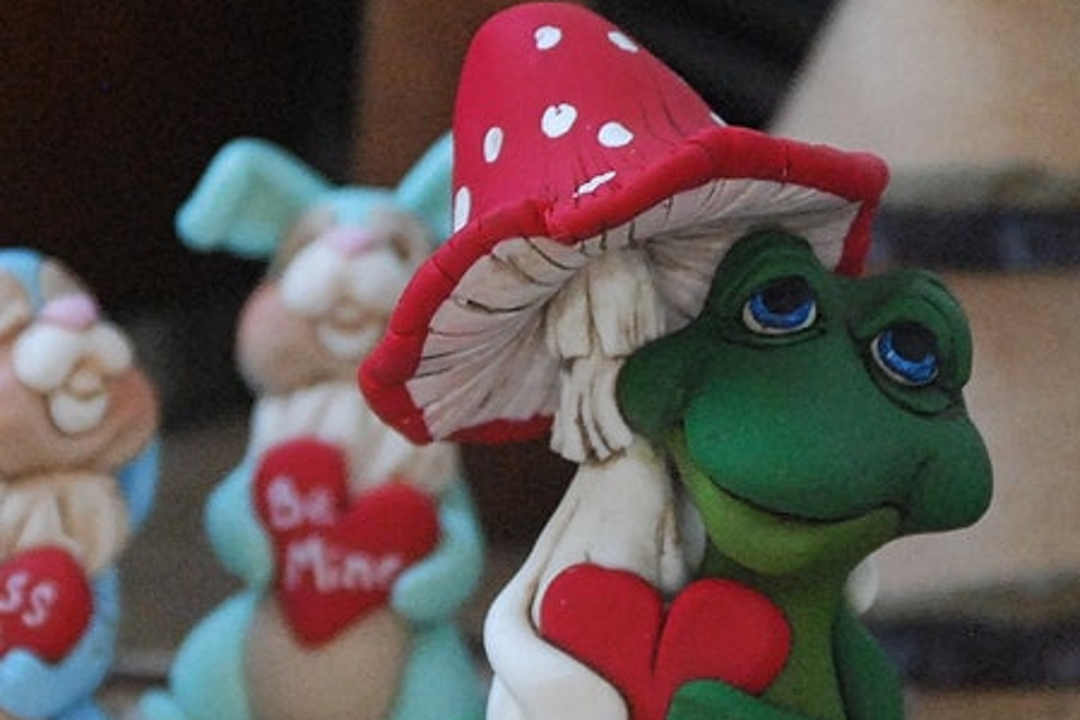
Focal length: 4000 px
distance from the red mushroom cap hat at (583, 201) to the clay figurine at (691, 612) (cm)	3.6
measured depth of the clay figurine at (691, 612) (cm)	32.2
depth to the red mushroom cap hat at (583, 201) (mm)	308
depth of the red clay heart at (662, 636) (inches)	12.7
